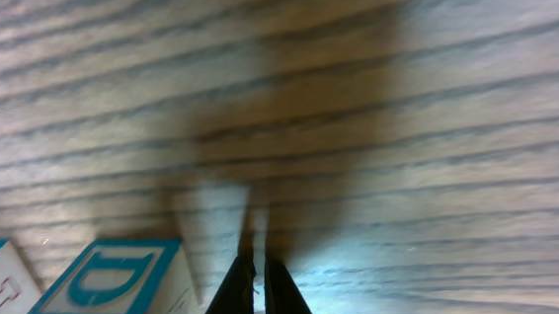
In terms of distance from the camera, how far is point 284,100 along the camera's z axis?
74 millimetres

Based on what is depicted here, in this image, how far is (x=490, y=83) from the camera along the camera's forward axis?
69 mm

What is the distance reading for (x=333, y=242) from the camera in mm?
90

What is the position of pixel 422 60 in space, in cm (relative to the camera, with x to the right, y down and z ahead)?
(3.0, -2.0, 6.8)

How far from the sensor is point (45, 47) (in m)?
0.073

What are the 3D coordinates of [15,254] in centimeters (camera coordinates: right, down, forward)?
(-8.8, 3.3, 10.3)

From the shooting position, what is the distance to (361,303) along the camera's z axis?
10.0 centimetres

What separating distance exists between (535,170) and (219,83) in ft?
0.251

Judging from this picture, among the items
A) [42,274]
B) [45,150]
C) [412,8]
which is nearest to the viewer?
[412,8]

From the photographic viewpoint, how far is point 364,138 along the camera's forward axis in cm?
7.6

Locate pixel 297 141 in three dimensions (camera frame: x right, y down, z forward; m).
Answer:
(0.004, -0.004, 0.078)

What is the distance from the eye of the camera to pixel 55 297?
3.05 inches

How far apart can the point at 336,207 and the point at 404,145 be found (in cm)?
2.3

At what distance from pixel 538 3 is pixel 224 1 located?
61 millimetres

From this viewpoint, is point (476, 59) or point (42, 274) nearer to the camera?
point (476, 59)

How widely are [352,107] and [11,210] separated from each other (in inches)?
4.15

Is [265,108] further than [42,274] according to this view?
No

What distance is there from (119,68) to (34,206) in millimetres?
56

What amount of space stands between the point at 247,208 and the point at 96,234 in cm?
5.0

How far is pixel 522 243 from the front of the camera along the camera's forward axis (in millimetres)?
86

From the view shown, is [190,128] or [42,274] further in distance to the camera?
[42,274]

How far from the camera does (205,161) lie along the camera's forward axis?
82 millimetres

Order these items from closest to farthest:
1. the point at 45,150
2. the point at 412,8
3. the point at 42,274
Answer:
the point at 412,8 < the point at 45,150 < the point at 42,274
